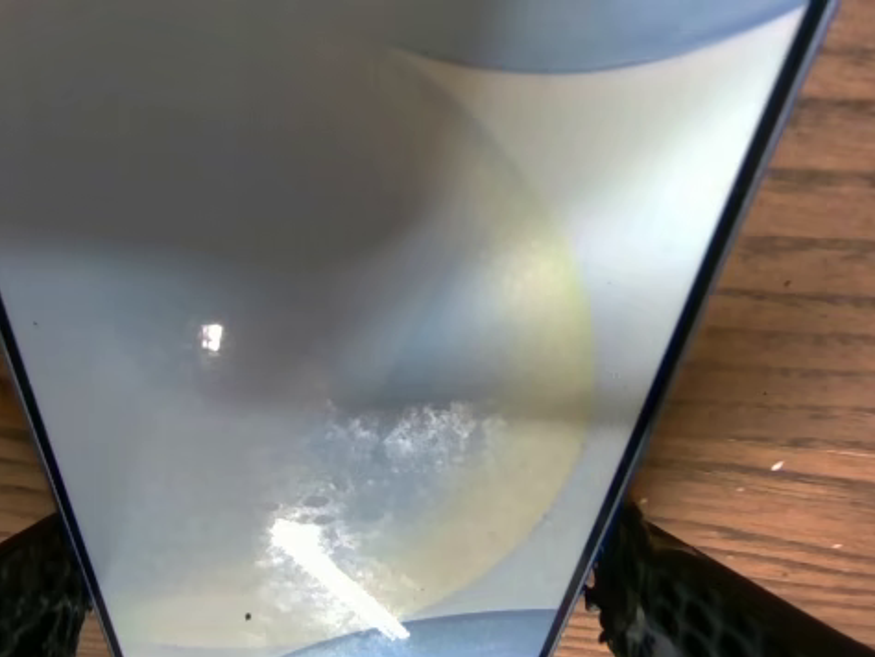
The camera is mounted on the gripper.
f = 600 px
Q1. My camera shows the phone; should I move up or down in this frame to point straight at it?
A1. up

